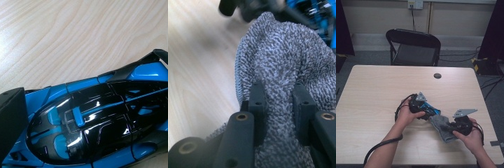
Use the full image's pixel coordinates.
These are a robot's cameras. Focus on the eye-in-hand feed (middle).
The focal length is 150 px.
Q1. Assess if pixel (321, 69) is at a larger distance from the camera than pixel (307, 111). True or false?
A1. True

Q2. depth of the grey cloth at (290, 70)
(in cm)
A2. It's roughly 8.9 cm from the lens.

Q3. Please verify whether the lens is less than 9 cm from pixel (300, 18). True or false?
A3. False

